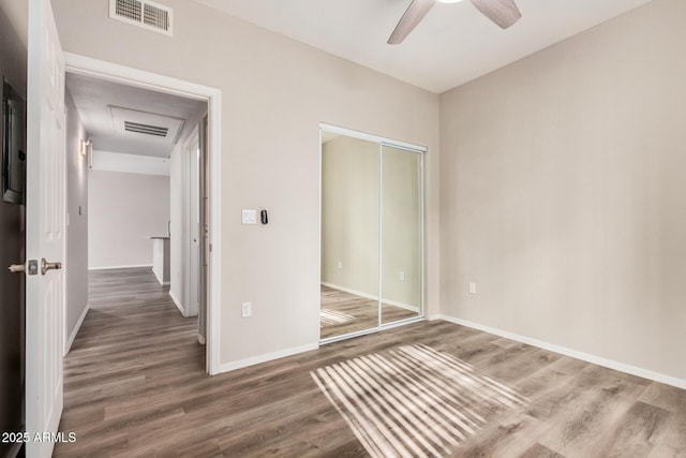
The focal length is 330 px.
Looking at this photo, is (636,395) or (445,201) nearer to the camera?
(636,395)

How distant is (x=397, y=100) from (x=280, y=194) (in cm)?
187

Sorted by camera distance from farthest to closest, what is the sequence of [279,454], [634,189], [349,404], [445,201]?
1. [445,201]
2. [634,189]
3. [349,404]
4. [279,454]

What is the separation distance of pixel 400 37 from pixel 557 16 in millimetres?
1355

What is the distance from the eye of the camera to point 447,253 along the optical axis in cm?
405

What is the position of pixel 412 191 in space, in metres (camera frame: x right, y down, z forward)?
(0.86, -0.47, 4.07)

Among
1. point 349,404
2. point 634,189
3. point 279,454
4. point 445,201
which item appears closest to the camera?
point 279,454

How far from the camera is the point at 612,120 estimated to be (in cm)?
270

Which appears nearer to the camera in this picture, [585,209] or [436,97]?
[585,209]

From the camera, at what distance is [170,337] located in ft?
11.2

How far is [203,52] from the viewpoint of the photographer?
2.50 meters

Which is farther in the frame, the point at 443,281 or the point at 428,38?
the point at 443,281

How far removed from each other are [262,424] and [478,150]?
3.38 m

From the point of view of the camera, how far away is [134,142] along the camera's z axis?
18.4 feet

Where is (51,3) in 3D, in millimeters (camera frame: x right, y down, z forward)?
(-1785, -1381, 1995)

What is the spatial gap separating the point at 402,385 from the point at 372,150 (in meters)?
2.46

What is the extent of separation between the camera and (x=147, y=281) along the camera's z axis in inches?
266

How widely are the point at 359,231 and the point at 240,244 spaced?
1.61 meters

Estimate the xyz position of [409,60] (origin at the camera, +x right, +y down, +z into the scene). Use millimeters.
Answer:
(685, -1722, 3328)

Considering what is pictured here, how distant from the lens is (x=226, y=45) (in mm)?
2609

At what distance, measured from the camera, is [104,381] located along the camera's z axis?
2436 mm

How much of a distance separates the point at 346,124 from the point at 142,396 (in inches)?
111

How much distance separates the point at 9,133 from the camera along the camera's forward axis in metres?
1.59
